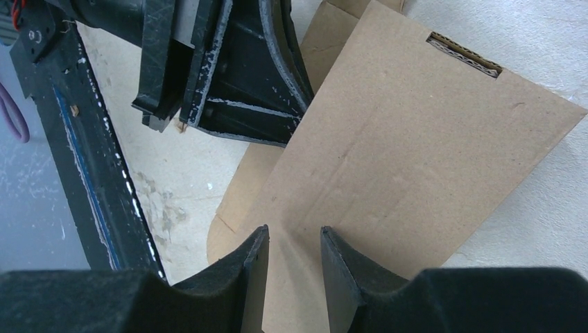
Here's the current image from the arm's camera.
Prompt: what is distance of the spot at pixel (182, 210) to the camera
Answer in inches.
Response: Close to 10.6 in.

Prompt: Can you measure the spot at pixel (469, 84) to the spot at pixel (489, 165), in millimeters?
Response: Roughly 31 mm in a straight line.

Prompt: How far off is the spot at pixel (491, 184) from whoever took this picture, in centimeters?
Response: Its depth is about 11.3 cm.

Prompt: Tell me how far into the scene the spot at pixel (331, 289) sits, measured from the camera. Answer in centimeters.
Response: About 10.2 cm from the camera.

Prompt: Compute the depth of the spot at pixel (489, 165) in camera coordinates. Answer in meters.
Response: I'd estimate 0.112 m.

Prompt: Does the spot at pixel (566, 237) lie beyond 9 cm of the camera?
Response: Yes

